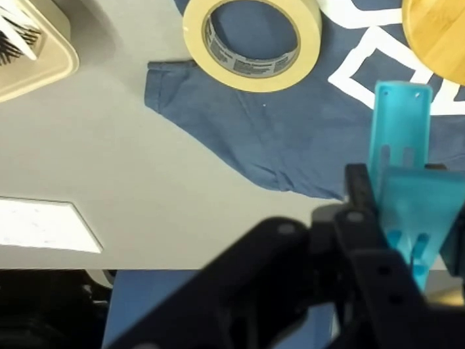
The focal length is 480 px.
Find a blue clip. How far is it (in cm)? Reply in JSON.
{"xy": [421, 194], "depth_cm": 13.9}
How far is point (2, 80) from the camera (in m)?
0.465
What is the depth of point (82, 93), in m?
0.514
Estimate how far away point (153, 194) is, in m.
0.647
